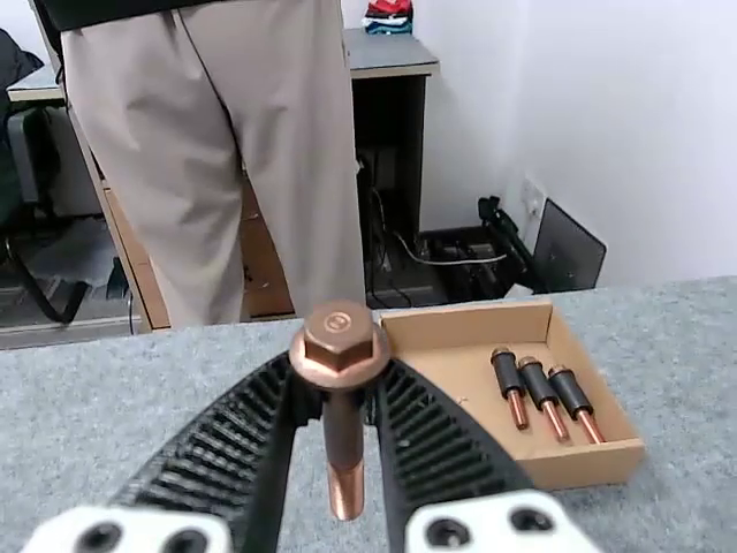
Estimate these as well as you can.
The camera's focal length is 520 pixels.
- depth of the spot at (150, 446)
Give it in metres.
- 0.427m, roughly.
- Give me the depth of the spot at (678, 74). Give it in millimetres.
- Somewhere near 939mm.
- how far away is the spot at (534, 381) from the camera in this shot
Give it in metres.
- Around 0.419m.
